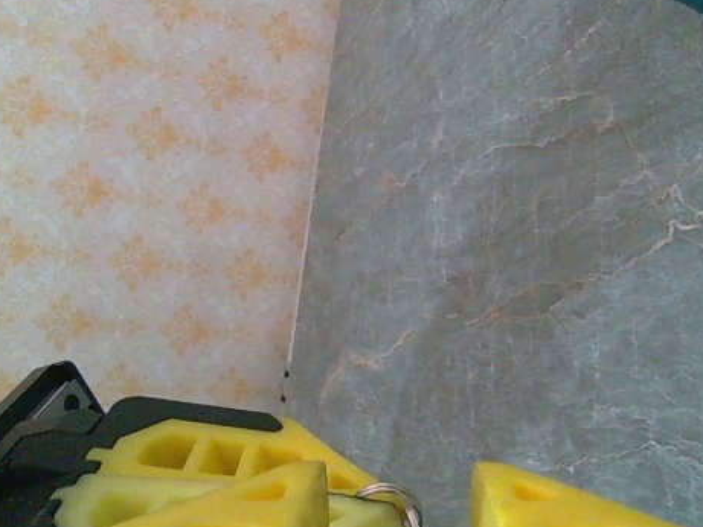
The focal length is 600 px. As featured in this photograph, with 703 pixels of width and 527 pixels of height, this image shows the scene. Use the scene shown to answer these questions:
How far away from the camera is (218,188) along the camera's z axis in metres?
0.698

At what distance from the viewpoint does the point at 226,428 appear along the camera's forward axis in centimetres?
13.7

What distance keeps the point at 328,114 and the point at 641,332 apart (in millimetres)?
445

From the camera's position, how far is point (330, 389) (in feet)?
1.787

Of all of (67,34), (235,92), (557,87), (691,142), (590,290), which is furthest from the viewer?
(235,92)

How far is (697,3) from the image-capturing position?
190mm

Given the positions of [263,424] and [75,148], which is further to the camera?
[75,148]

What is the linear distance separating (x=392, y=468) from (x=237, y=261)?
36.4 centimetres

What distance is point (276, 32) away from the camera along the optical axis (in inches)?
27.74

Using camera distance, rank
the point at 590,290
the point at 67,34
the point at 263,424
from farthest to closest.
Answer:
the point at 67,34, the point at 590,290, the point at 263,424

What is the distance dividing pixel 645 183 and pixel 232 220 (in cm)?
52.8

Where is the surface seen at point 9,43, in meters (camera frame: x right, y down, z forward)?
(-0.332, -0.215, 0.606)

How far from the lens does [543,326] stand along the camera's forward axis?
0.302 metres

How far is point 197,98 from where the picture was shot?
2.229ft

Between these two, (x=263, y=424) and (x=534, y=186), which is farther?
(x=534, y=186)

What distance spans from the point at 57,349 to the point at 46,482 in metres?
0.582

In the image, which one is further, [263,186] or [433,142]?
[263,186]

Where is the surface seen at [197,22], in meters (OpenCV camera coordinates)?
(-0.169, -0.267, 0.670)

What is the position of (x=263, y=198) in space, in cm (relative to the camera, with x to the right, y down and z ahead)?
(-10.4, -7.7, 71.9)

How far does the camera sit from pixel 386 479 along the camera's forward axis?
433 mm

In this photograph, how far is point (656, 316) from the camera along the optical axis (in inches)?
9.47

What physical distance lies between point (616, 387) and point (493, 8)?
0.822 ft

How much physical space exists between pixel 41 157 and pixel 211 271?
20.7 cm
